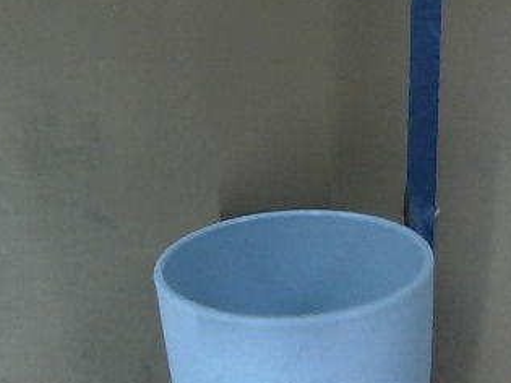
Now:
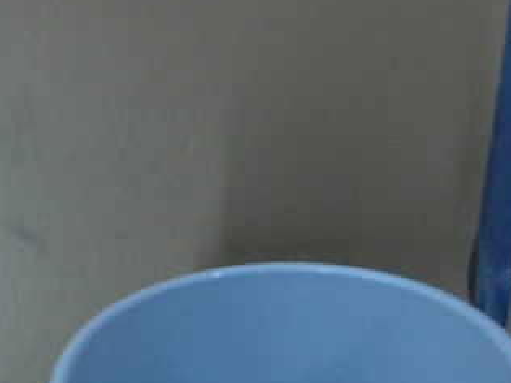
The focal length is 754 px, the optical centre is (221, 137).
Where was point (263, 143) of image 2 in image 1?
[257, 138]
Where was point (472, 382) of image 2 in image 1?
[408, 276]
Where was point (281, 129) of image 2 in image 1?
[268, 127]
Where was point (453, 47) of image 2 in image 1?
[377, 62]
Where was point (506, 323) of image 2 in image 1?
[433, 243]
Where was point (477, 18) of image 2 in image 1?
[390, 41]
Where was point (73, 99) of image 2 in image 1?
[126, 121]
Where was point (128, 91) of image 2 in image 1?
[163, 112]
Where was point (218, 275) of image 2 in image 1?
[236, 228]
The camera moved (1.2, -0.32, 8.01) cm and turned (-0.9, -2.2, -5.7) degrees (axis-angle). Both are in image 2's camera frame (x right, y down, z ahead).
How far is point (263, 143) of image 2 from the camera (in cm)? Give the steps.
Same point in image 1: (257, 138)
Lens distortion: small
Without the rotation = (257, 138) rotated by (0.9, 2.2, 5.7) degrees = (286, 131)
Disparity in x = 286 - 263 = 23 px
Pixels from centre = 286 - 221 = 65 px
Depth = (focal length * move right - pixels from centre * move ahead) / disparity = (754 * 1.2 - 65 * 8.01) / 23 = (904.8 - 520.65) / 23 = 384.15 / 23 = 16.7 cm
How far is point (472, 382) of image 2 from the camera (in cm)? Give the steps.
Same point in image 1: (408, 276)
Lens distortion: small
Without the rotation = (408, 276) rotated by (0.9, 2.2, 5.7) degrees = (424, 285)
Disparity in y = 285 - 382 = -97 px
Pixels from centre = 285 - 137 = 148 px
Depth = (focal length * move down - pixels from centre * move ahead) / disparity = (754 * (-0.32) - 148 * 8.01) / (-97) = (-241.28 - 1185.48) / (-97) = -1426.76 / (-97) = 14.7 cm
